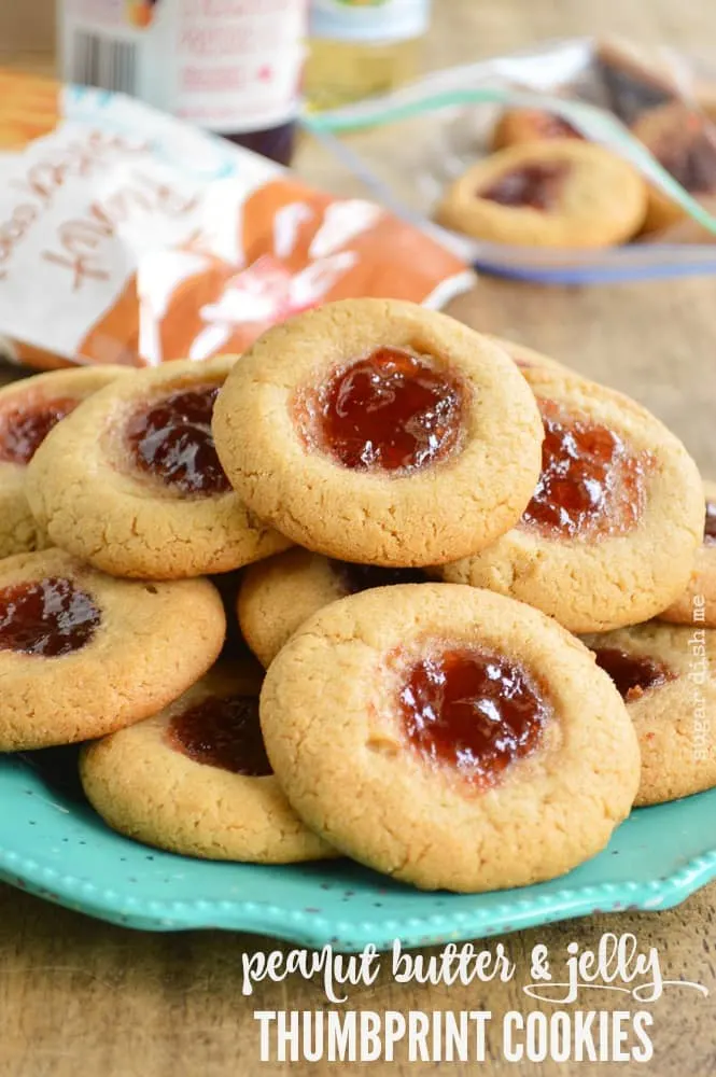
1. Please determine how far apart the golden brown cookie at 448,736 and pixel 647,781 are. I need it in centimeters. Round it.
About 4 cm apart.
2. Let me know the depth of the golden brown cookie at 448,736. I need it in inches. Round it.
Its depth is about 14 in.
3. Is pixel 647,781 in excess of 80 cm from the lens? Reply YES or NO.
NO
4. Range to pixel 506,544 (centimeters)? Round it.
About 37 cm.
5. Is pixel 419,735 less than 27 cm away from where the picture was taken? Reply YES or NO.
NO
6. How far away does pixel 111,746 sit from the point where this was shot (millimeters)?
Maybe 357 mm.
